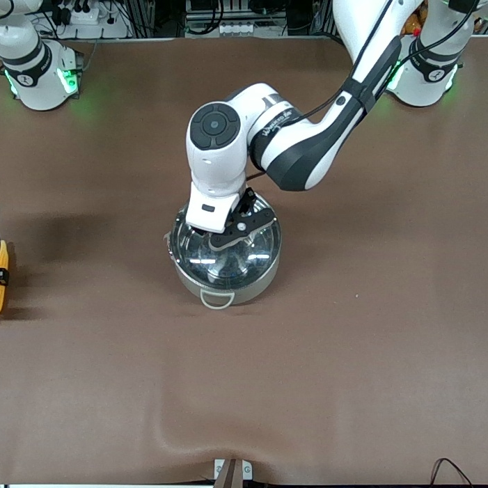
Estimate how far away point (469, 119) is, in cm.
123.9
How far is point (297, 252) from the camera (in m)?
1.11
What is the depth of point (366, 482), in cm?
94.2
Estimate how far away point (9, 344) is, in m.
1.06
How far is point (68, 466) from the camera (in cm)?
96.6
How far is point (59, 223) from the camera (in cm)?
116.7
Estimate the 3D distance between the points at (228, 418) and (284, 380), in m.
0.15
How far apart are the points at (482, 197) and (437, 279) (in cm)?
26.2
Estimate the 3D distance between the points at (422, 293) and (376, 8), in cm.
69.6
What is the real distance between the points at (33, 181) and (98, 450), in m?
0.70
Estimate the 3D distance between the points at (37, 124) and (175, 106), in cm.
38.9
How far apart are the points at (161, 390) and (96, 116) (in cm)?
76.6
